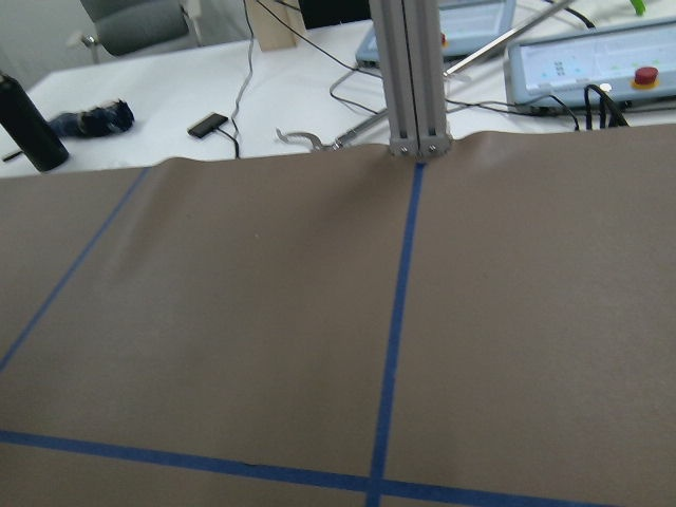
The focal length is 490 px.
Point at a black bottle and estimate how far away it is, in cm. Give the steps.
Position in the image: (22, 120)
Endpoints: (8, 133), (38, 112)
Span in the image = √((38 − 8)² + (133 − 112)²) = 37 px
Physical span ≈ 6.9 cm
Depth = focal length × physical span / span in the image = 490 × 6.9 / 37 = 91.4 cm
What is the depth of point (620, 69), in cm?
73.0
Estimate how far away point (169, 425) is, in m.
0.404
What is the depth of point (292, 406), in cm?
39.0
